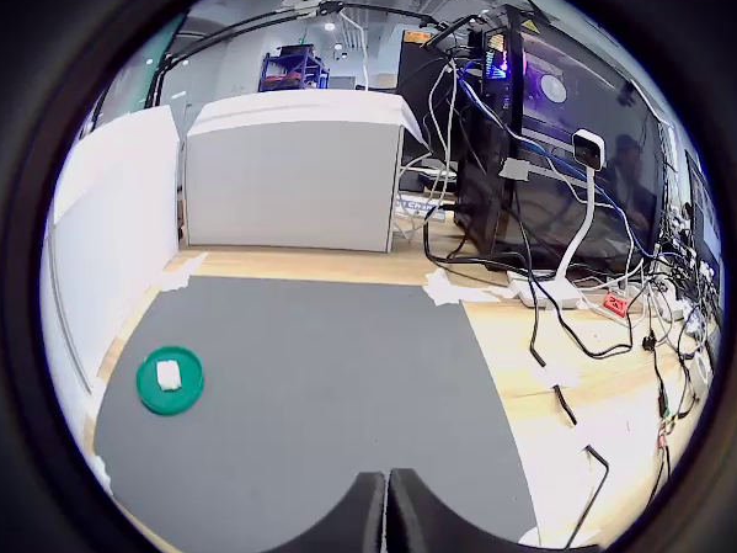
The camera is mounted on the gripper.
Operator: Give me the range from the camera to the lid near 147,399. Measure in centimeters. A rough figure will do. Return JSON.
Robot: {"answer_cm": 22}
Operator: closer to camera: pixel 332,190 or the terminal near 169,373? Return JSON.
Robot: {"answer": "terminal near 169,373"}
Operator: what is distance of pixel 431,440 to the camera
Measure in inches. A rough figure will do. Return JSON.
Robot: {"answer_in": 9}
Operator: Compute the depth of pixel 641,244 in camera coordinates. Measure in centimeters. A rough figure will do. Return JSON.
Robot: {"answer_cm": 47}
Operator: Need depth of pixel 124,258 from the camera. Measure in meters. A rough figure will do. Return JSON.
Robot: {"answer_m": 0.31}
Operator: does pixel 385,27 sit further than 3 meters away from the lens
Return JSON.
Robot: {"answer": true}
